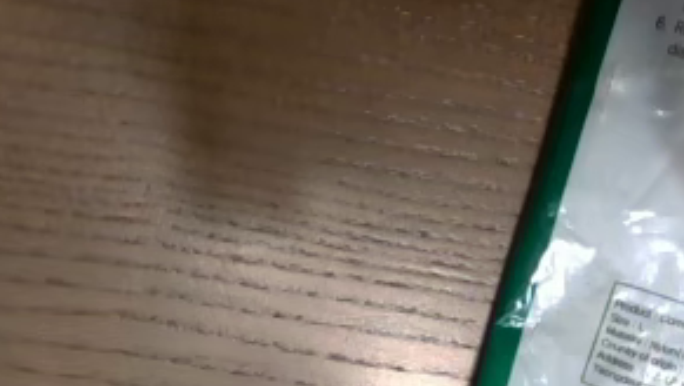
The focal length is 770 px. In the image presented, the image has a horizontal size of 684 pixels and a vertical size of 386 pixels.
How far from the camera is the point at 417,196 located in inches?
5.62

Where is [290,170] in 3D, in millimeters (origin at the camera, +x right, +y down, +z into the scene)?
(-9, -4, 143)

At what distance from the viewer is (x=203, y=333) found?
156 millimetres

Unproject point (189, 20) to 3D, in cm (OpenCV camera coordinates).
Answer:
(-2.6, -3.0, 13.6)

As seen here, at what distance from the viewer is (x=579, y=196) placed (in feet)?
0.44

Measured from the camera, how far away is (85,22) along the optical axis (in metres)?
0.14

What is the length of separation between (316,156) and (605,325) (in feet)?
0.21

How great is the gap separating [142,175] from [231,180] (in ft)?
0.05

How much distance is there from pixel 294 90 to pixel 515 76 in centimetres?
3.9

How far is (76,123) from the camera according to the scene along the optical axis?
0.472 feet

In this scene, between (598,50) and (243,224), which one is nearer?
(598,50)

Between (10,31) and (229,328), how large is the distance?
0.219 feet

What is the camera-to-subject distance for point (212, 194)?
14.6 cm

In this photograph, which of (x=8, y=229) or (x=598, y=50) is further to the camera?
(x=8, y=229)

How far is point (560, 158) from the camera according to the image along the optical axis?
0.13m

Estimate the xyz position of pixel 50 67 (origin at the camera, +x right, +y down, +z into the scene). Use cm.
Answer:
(-5.1, -2.2, 14.1)

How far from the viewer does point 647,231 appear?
0.432ft

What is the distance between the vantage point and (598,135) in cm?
12.9

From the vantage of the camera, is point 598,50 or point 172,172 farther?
point 172,172

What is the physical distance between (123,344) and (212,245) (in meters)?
0.03
